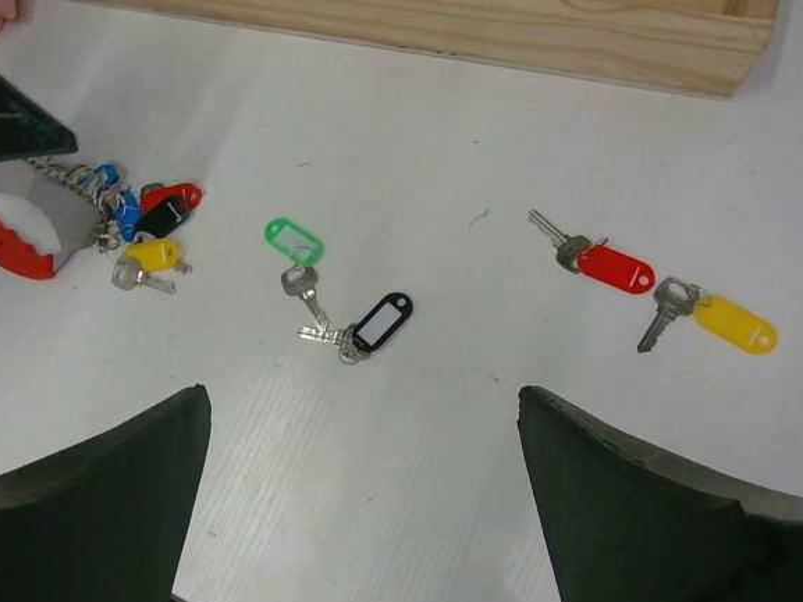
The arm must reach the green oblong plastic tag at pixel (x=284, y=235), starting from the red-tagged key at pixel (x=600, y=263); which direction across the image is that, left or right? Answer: Left.
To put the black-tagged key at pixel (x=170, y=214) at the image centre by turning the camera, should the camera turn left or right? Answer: Left.
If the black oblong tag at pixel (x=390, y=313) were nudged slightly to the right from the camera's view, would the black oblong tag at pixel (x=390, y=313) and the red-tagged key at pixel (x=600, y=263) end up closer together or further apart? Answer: Closer together.
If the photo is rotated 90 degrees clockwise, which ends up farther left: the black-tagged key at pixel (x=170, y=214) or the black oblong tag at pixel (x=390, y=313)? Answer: The black oblong tag.
